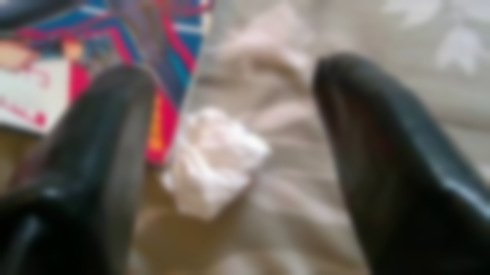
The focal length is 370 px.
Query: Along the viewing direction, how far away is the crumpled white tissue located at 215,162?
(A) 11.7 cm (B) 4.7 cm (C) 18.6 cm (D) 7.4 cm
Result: C
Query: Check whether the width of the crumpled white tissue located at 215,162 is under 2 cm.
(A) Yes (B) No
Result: B
